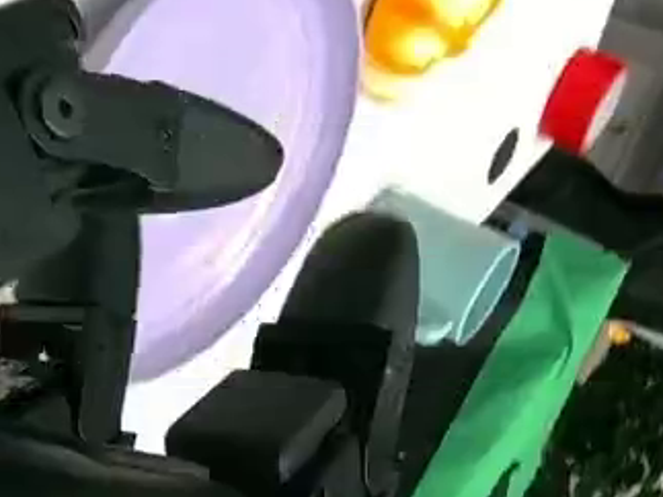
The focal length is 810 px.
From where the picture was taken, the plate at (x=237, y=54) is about 33.6cm away.
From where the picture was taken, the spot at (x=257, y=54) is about 34.8cm away.
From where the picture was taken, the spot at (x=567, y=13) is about 72.1cm away.
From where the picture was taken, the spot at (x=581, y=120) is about 80.3cm away.
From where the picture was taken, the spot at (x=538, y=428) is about 123.6cm away.
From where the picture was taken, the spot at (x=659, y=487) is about 402.8cm away.
